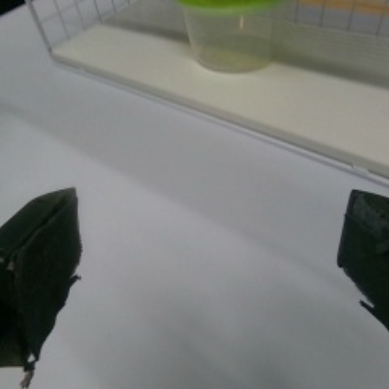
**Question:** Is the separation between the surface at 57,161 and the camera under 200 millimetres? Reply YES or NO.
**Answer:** NO.

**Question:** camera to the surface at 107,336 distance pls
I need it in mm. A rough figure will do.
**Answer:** Relative to the camera, the surface at 107,336 sits at a depth of 179 millimetres.

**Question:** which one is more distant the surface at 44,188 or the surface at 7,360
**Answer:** Measured from the camera, the farther of the surface at 44,188 and the surface at 7,360 is the surface at 44,188.

